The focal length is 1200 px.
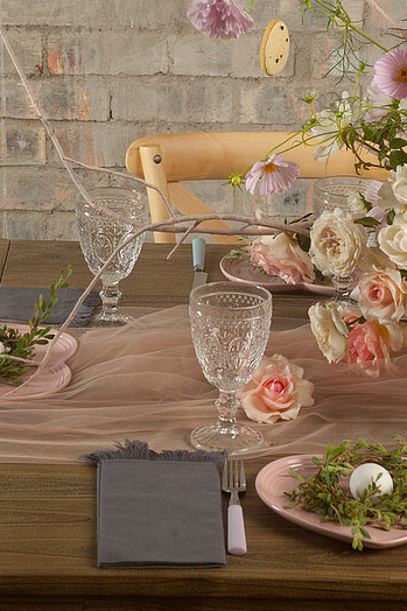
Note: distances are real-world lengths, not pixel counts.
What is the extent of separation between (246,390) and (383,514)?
0.31 m

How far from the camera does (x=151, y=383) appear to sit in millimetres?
1423

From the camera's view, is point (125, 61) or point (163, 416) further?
point (125, 61)

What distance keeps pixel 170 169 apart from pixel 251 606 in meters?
1.40

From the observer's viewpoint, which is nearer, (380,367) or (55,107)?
(380,367)

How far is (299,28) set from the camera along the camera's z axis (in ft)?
8.85

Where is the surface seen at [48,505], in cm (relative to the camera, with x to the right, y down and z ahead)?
(-15, 19, 115)

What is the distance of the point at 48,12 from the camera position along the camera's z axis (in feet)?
8.73

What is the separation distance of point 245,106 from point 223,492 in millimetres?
1675

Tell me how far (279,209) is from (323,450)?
1602mm

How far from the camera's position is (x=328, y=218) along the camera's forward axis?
1329 millimetres

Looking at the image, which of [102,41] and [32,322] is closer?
[32,322]

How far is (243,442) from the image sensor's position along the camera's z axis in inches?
50.7

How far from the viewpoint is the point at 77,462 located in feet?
4.08

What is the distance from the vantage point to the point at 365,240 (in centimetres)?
134

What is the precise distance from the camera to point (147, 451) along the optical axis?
1.25 meters

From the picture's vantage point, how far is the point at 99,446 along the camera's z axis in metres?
1.28

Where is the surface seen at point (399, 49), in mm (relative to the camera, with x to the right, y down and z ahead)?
(210, -275, 1279)

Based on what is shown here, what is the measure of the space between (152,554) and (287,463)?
226 millimetres

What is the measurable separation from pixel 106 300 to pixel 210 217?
45 cm

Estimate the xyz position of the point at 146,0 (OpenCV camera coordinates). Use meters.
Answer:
(-0.13, -0.68, 2.66)
